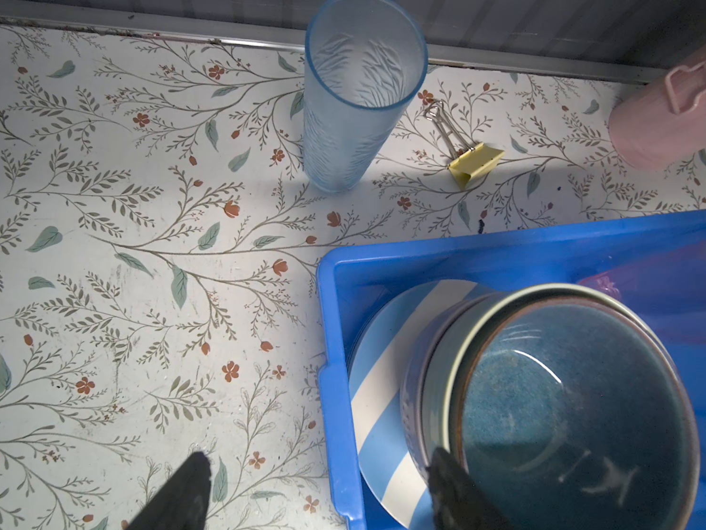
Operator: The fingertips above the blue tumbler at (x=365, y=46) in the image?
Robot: no
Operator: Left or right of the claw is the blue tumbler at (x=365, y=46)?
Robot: right
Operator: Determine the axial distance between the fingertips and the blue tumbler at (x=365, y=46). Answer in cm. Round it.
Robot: 23 cm
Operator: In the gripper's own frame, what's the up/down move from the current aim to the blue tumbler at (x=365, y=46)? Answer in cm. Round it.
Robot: up 13 cm
